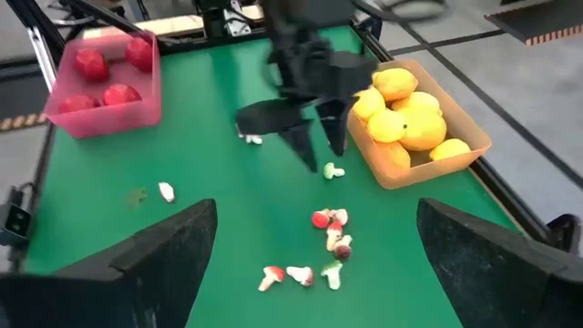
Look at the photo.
[INFO] range to the yellow fruits seen at (401, 113) (cm): 51.2
[INFO] measured depth of the point at (123, 210) (cm): 47.7
[INFO] depth of the point at (205, 281) (cm): 40.8
